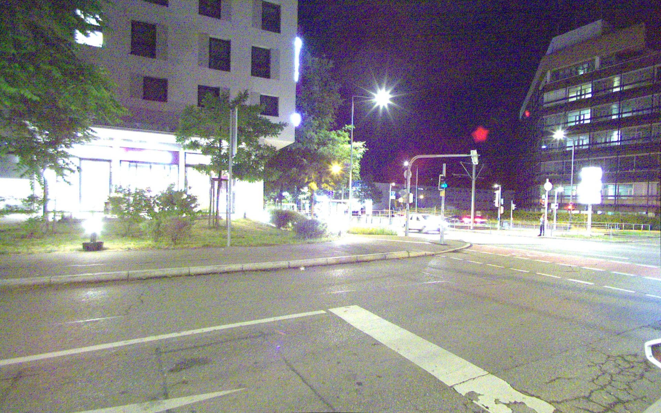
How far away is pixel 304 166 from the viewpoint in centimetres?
3060

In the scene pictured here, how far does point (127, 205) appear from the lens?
1060 centimetres

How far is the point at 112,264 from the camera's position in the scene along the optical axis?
665 centimetres

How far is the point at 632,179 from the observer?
47.8m

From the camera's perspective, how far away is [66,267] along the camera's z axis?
6.21 m

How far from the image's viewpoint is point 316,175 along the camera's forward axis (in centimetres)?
3142

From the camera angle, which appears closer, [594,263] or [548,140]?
[594,263]

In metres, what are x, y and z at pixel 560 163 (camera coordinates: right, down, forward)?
(37.48, -7.26, 55.92)

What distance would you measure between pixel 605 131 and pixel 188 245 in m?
64.5

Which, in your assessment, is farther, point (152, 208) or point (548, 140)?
point (548, 140)

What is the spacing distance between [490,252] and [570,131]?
56.0 m

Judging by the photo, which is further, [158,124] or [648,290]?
[158,124]

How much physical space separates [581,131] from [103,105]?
64293 millimetres

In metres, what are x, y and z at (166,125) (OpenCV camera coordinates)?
(-8.13, -3.92, 16.58)

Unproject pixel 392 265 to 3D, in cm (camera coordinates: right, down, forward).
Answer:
(147, 134, 839)

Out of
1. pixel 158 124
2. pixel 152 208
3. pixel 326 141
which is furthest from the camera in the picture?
pixel 326 141

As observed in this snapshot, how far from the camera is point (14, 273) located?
5.60 m

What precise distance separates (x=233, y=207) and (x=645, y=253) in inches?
777

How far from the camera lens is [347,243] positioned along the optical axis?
10.9 metres

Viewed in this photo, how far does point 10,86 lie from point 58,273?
126 inches

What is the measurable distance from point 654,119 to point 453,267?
2240 inches

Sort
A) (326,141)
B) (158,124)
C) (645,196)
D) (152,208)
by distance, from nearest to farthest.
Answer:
(152,208) → (158,124) → (326,141) → (645,196)

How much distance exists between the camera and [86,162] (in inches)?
699
